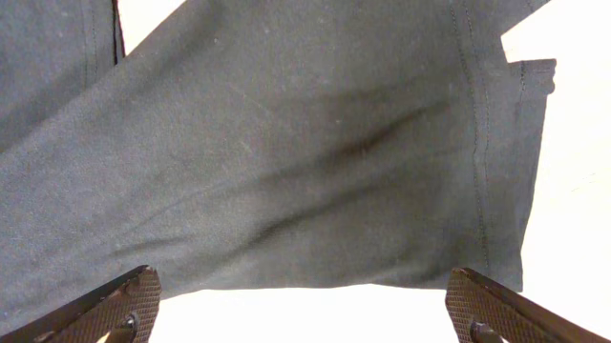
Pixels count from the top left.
(1) What is the true 3D distance from the surface at [565, 309] to the surface at [549, 284]?
Solution: 2.0 cm
(2) The surface at [179, 25] and the surface at [42, 159]: which one is nearer to the camera?
Solution: The surface at [179, 25]
(3) distance from the surface at [179, 25] to the surface at [42, 159]?
Solution: 16.2 cm
(4) quick check: the surface at [44, 115] or the surface at [565, 309] closer to cam?
Solution: The surface at [565, 309]
